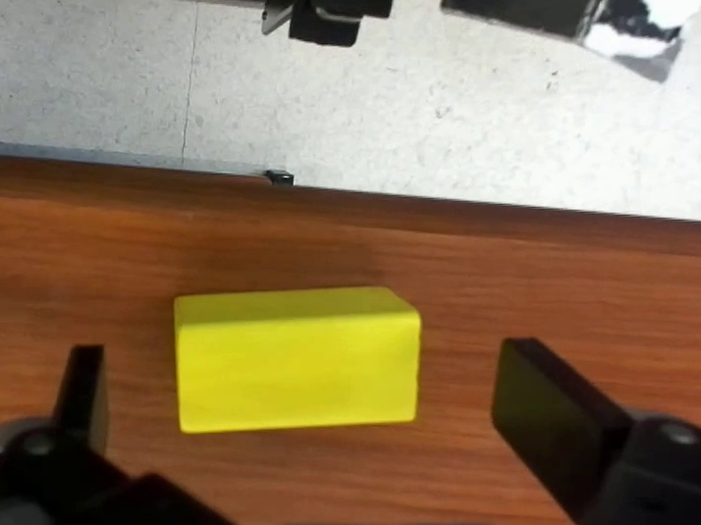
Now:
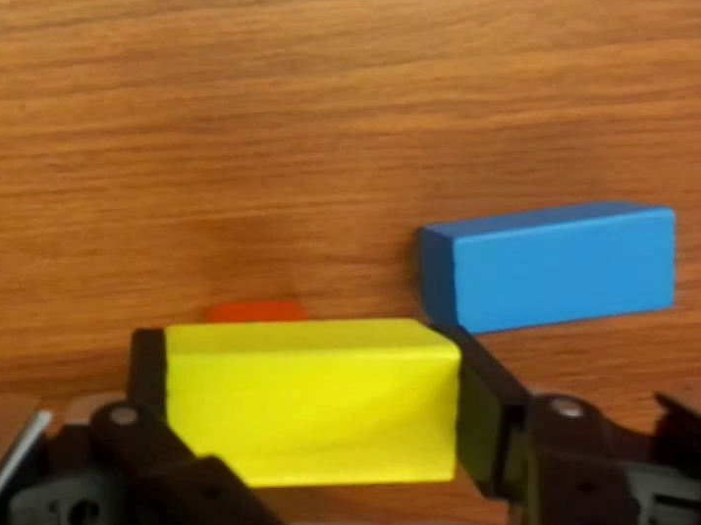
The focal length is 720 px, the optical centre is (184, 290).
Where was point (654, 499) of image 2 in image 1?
on the gripper
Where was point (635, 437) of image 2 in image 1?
on the gripper
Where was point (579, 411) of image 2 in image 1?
on the gripper
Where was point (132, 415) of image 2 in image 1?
on the gripper
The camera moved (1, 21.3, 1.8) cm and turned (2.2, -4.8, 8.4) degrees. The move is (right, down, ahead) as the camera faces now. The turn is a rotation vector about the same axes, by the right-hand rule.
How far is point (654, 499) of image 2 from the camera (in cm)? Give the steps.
Same point in image 1: it moves with the camera, so can't triangulate
Depth by eye ≈ 11.5 cm
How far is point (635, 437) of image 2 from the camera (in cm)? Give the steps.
Same point in image 1: it moves with the camera, so can't triangulate
Depth by eye ≈ 12.4 cm
